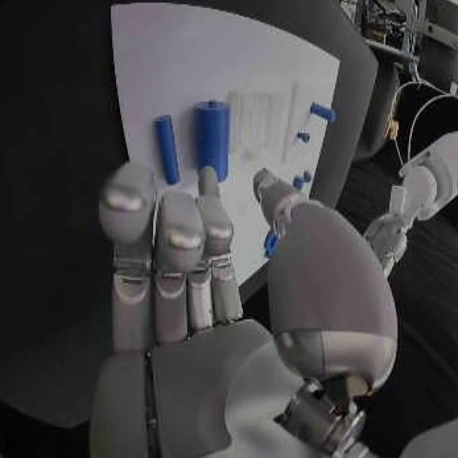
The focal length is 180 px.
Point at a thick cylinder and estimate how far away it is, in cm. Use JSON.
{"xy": [210, 140], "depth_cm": 14.6}
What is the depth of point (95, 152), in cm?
11.1
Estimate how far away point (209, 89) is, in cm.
15.2
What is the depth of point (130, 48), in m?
0.092
